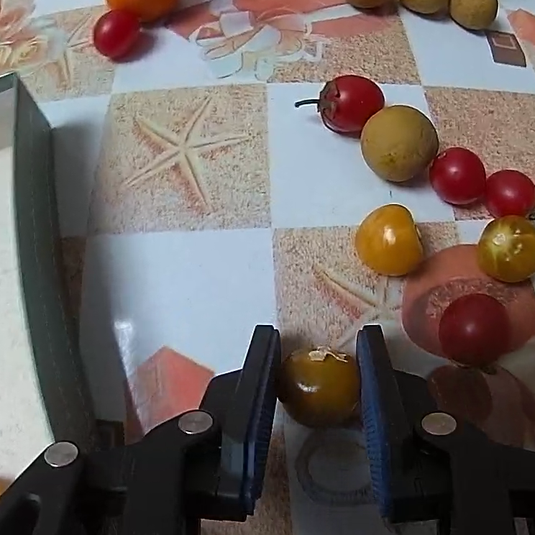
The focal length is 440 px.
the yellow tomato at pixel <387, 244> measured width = 2.0 centimetres
